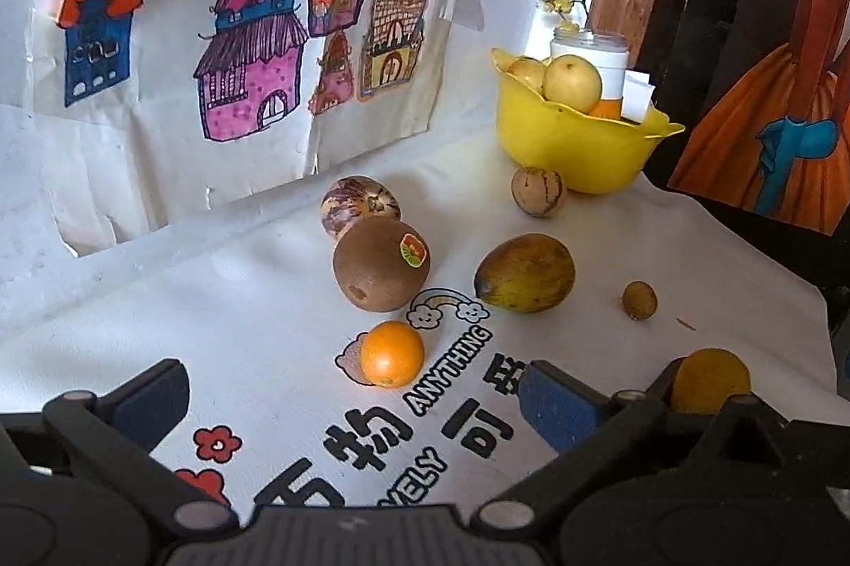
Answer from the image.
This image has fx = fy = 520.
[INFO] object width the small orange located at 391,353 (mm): 34
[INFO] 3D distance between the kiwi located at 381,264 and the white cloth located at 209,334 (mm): 103
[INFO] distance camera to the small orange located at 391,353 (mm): 257
